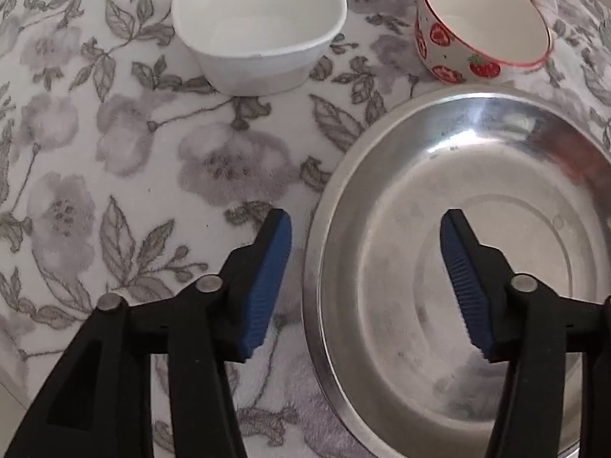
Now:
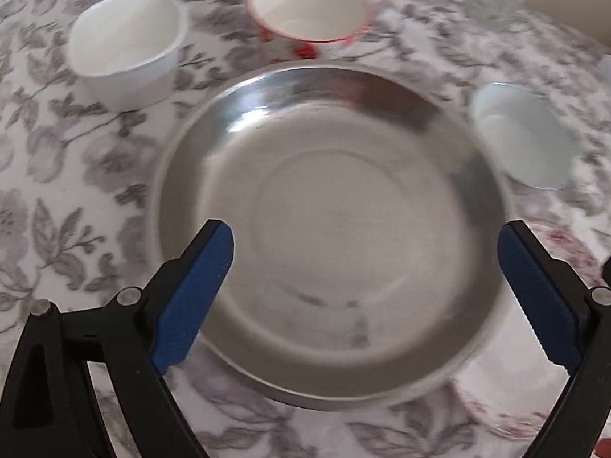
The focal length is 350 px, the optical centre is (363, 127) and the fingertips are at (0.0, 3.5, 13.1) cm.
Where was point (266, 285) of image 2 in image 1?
[414, 347]
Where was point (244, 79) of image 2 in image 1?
[422, 92]
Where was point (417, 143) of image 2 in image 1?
[581, 198]
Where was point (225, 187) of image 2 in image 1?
[390, 229]
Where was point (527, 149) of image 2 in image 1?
out of view
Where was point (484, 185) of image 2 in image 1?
out of view
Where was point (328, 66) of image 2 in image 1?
[521, 99]
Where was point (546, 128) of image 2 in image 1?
out of view
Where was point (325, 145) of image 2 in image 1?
[499, 189]
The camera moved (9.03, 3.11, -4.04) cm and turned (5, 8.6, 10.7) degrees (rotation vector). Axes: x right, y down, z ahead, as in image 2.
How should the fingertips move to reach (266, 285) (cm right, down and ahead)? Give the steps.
Match in image 1: (414, 347)
Lens distortion: too large to triangulate
Estimated depth ~ 18.5 cm
Right of the camera ~ -5.7 cm
Down from the camera ~ 9.3 cm
Offset = (right, down, depth) - fingertips = (-5.7, 9.3, 18.5) - (0.0, 3.5, 13.1) = (-5.7, 5.8, 5.4) cm
Between the fingers? no
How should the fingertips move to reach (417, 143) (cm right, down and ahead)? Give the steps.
Match in image 1: (581, 198)
Lens distortion: too large to triangulate
Estimated depth ~ 26.8 cm
Right of the camera = (x - centre x) * depth / focal length = (417 - 363) * 26.8 / 350 = 4.1 cm
Down from the camera = (y - centre y) * depth / focal length = (143 - 127) * 26.8 / 350 = 1.2 cm
Offset = (right, down, depth) - fingertips = (4.1, 1.2, 26.8) - (0.0, 3.5, 13.1) = (4.1, -2.3, 13.7) cm
Between the fingers? no
